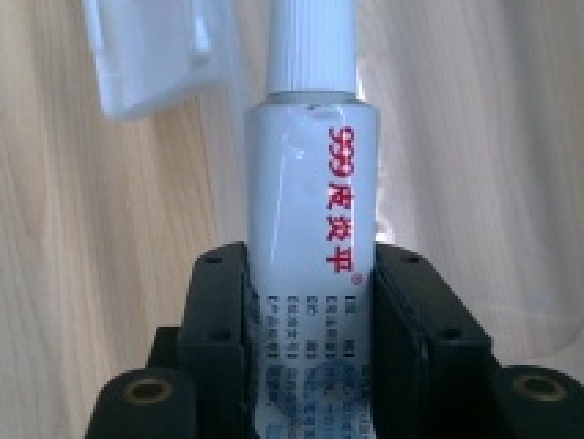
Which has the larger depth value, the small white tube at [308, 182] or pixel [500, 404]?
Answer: The small white tube at [308, 182] is further.
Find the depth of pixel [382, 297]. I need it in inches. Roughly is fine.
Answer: Somewhere near 4 in.
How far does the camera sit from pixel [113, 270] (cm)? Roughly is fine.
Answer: It's roughly 24 cm from the lens.
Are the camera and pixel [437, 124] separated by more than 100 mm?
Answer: yep
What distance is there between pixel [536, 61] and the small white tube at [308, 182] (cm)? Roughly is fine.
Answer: Just about 25 cm.
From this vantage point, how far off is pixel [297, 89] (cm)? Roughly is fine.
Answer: Close to 9 cm.
